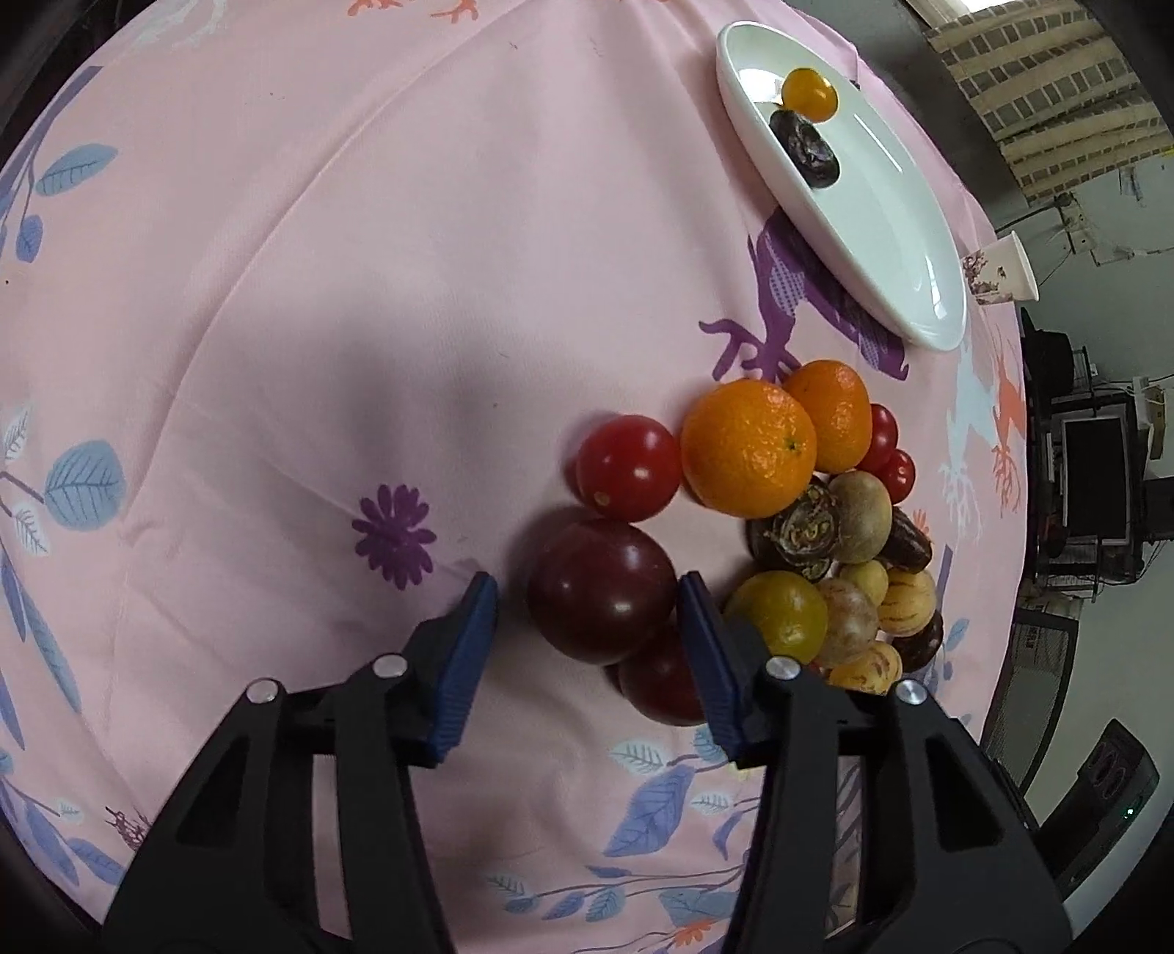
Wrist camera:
Q1. Which image half, right or left, should the arm drop a lid in so it shares a side with the part of the wide white plate seen at (878, 227)?
A1. Right

Q2. Would the wide white plate seen at (878, 227) have to move leftward in the picture to reach its centre?
A2. Yes

